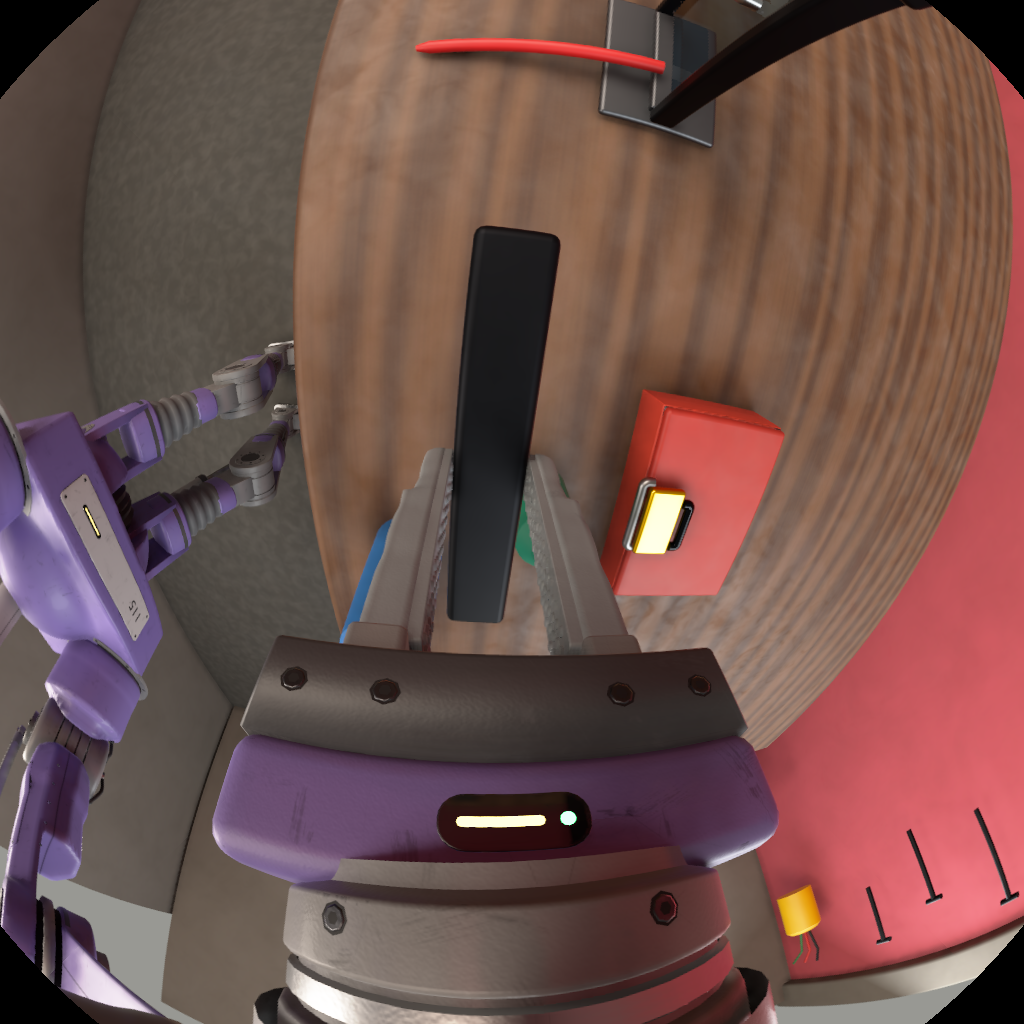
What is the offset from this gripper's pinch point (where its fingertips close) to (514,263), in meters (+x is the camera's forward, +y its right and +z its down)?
(-0.053, 0.011, -0.064)

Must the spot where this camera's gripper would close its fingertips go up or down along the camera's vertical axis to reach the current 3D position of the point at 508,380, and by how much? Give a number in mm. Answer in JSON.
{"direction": "up", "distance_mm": 29}

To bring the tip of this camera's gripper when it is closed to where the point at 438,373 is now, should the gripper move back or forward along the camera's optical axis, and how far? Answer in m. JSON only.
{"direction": "forward", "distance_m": 0.122}

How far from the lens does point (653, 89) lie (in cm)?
15.6

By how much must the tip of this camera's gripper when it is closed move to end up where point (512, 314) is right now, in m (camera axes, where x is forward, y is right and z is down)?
(-0.044, 0.010, -0.049)

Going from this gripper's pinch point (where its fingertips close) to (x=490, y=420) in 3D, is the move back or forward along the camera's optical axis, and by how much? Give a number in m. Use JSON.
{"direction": "back", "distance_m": 0.023}

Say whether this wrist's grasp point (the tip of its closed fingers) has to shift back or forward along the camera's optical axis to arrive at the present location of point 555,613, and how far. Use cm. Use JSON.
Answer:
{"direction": "back", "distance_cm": 7.2}

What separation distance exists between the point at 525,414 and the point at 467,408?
0.070ft

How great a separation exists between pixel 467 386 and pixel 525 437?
2.9cm

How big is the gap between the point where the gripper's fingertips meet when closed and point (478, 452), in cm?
1.8

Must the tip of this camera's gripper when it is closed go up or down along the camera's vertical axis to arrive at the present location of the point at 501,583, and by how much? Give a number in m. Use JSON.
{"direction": "down", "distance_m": 0.052}

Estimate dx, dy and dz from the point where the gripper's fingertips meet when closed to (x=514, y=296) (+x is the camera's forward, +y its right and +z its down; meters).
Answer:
(-0.047, 0.011, -0.054)

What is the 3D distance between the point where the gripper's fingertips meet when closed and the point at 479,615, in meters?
0.077

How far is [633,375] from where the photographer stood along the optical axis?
29.7 cm

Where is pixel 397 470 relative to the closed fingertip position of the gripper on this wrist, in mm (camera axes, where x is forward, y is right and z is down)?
(163, -89, -17)

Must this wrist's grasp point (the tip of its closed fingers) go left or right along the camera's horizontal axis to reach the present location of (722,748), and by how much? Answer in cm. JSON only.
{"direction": "right", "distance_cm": 4.2}

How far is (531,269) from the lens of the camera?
11.5 centimetres

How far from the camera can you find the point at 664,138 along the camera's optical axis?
0.190m

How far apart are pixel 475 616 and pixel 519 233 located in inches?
6.72

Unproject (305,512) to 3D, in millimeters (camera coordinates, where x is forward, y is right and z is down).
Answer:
(1230, -705, 2)
